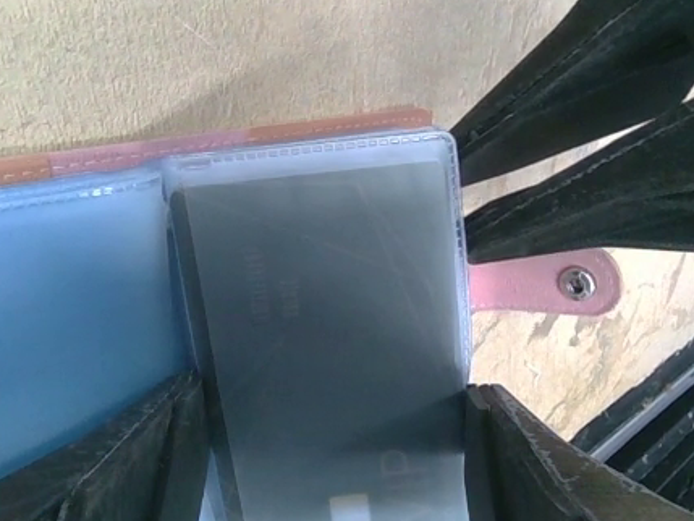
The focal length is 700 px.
(1) Depth estimate for the spot at pixel (71,460), please. [cm]
Solution: 9.5
(2) Say the depth of the spot at pixel (42,114). [cm]
Solution: 12.8
(3) Quick one: depth of the spot at pixel (609,495) in cm?
Solution: 8.2
(4) What's the camera depth reading for the spot at pixel (222,283) in cm?
Solution: 13.8
(5) Which is the far one, the spot at pixel (558,479) or the spot at pixel (426,510)?
Solution: spot at pixel (426,510)
(6) Estimate the real-world distance between the spot at pixel (222,283) and the spot at pixel (385,209). [cm]
Solution: 3.5
